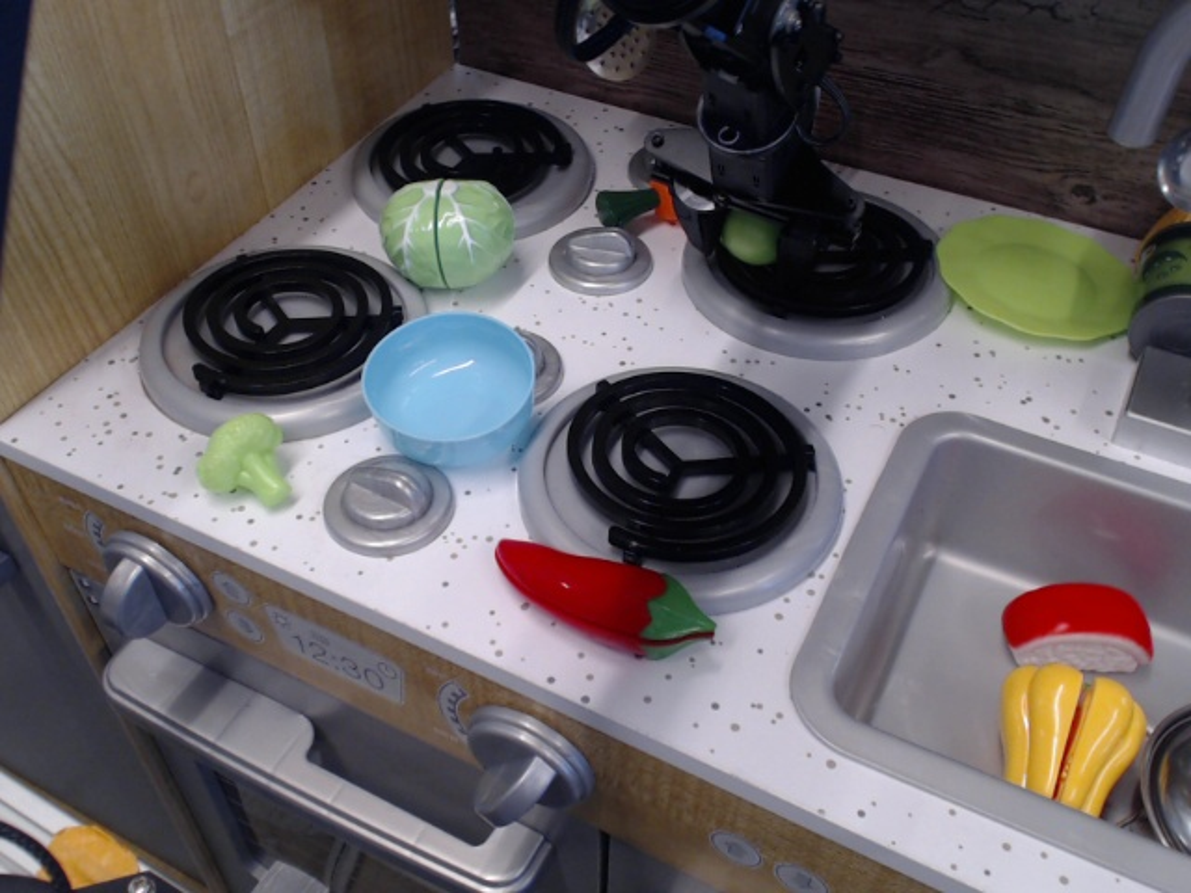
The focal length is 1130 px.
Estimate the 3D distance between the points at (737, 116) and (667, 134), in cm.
7.0
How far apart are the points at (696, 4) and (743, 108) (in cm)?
11.2
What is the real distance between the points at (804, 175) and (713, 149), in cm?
4.5
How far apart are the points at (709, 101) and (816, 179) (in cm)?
6.8
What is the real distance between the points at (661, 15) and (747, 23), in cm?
5.2
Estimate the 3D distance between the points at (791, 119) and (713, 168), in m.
0.05
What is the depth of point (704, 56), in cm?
42.2
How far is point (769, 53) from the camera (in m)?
0.40
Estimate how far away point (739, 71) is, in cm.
41.7
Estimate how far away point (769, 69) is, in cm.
41.5
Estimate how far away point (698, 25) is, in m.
0.36
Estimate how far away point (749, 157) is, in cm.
46.3
